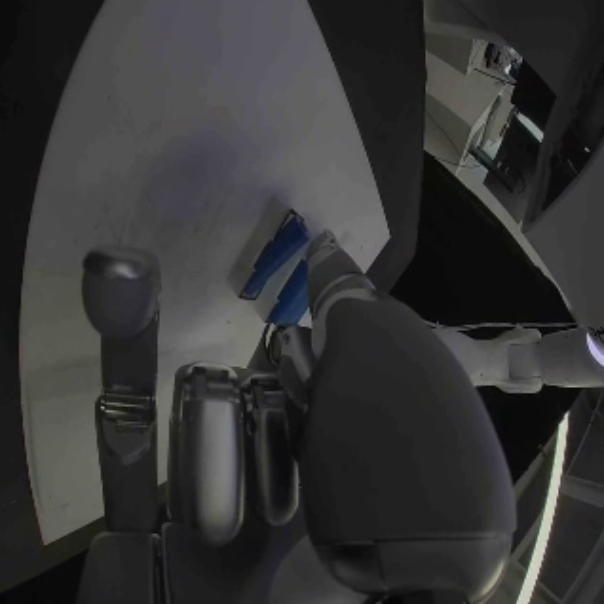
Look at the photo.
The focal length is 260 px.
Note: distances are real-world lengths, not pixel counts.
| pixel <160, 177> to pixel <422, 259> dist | 1274 millimeters |
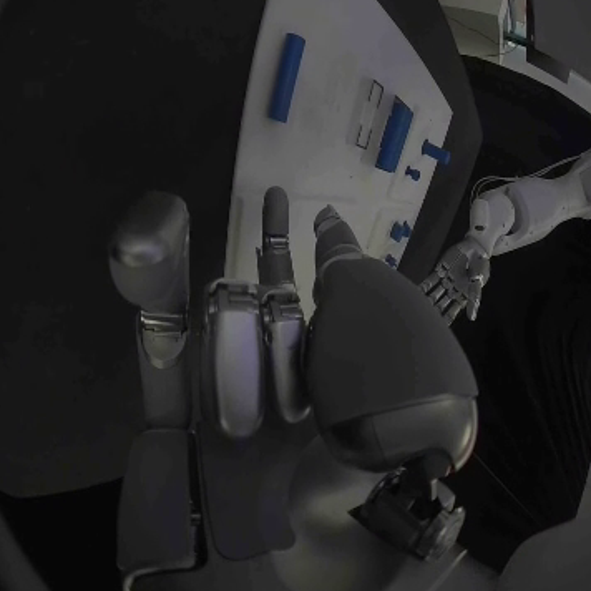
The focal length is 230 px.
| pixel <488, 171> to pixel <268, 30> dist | 1269 millimeters |
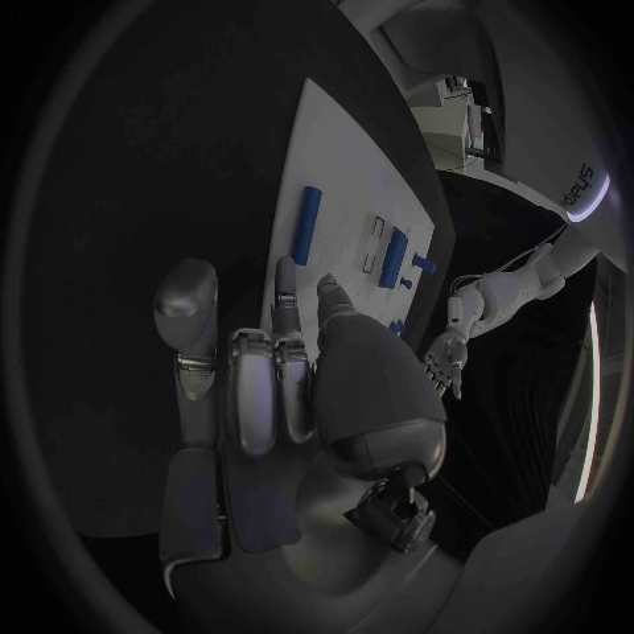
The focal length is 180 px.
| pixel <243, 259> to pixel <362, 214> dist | 134 millimeters |
